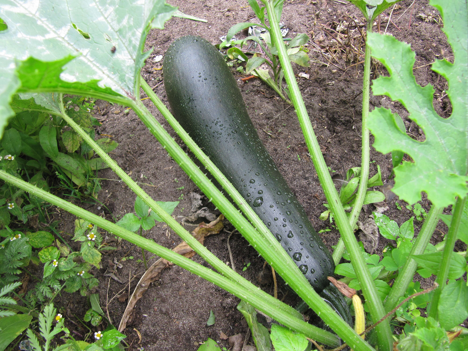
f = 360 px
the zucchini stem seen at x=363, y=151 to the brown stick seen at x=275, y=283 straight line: 16.5 centimeters
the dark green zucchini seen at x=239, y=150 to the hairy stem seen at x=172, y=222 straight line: 14.7 centimeters
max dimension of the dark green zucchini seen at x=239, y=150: 38.8 centimeters
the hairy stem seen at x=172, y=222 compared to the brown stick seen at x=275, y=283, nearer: The hairy stem
